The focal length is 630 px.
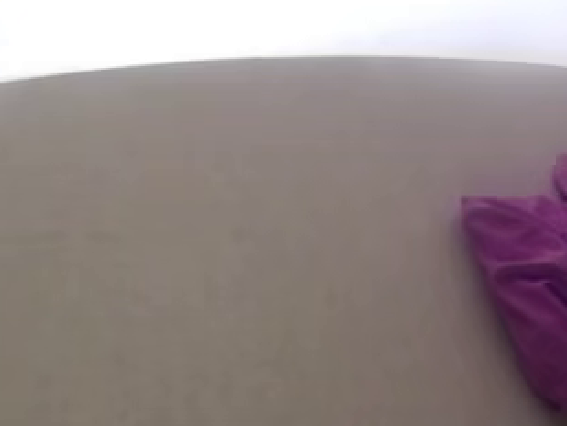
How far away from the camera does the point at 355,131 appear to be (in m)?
0.493

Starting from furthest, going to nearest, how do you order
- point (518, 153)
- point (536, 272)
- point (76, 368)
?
1. point (518, 153)
2. point (536, 272)
3. point (76, 368)

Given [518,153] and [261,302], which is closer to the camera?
[261,302]

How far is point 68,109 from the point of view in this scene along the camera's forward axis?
0.429 m

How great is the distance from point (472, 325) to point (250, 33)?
49.2 centimetres

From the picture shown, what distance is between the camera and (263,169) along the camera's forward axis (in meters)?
0.441

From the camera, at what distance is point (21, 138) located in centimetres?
40.3

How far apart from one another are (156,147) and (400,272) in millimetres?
185

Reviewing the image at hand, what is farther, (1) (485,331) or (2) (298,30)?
(2) (298,30)

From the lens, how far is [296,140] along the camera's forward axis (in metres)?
0.468

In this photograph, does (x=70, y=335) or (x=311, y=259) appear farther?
(x=311, y=259)

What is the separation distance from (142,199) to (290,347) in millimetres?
134

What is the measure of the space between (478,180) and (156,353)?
30.1 centimetres

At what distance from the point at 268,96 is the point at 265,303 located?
0.604ft

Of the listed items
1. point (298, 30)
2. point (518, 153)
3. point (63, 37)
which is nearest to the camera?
point (518, 153)

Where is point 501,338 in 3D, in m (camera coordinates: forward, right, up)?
(0.414, 0.153, -0.080)

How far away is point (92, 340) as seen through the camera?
1.089ft

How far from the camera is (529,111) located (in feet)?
1.942

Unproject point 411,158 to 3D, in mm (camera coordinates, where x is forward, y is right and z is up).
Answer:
(493, 102, 44)

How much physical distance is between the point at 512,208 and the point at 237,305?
23.4 cm

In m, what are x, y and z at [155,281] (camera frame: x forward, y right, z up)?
(0.365, -0.075, -0.040)

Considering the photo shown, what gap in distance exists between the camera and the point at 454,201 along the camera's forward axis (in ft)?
1.572

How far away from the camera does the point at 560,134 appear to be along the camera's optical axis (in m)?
0.585
